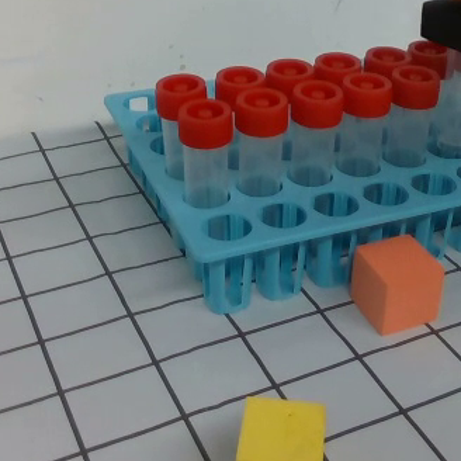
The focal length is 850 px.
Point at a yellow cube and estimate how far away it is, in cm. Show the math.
Pixel: (284, 432)
Edge pixels: (241, 435), (323, 435)
Size in pixels = 323 − 241 = 82 px
True size ≈ 3.3 cm
Distance = focal length × true size / size in pixels = 850 × 3.3 / 82 = 34.2 cm
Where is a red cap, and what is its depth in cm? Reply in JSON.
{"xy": [180, 87], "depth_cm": 47.8}
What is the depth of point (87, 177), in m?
0.56
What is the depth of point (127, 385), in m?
0.40
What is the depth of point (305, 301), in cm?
46.3
